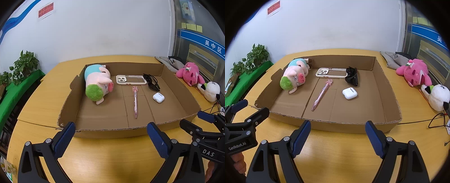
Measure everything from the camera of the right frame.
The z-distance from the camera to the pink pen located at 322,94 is 30.9 cm.
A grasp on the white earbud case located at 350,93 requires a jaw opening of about 4.4 cm.
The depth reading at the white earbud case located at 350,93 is 28.6 cm.
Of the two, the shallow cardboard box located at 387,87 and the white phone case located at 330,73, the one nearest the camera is the shallow cardboard box.
